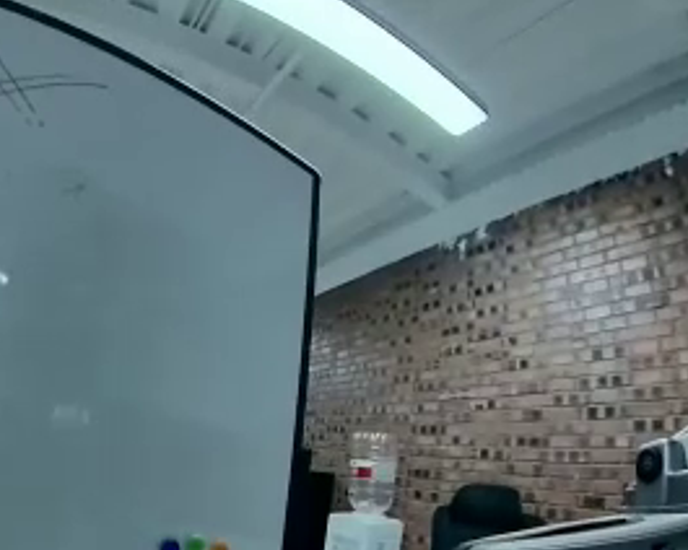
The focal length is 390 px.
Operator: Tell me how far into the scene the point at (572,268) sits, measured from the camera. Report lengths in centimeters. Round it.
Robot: 193
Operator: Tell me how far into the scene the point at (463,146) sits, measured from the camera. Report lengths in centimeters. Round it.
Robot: 252
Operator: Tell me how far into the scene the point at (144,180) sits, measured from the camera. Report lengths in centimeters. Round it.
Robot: 53
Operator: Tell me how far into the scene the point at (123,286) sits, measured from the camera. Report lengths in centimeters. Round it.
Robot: 46
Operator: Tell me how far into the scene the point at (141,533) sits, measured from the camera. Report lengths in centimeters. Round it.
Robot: 37
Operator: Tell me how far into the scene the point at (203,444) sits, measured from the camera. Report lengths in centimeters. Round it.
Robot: 49
